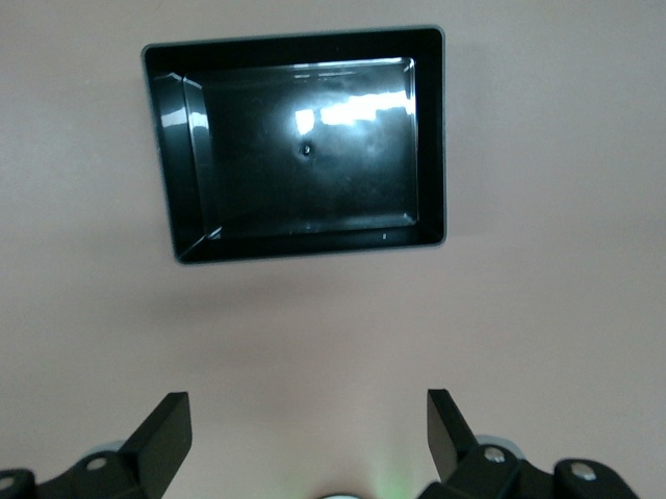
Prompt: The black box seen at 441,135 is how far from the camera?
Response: 46.4 centimetres.

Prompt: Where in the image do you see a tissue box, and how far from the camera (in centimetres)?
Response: No tissue box visible.

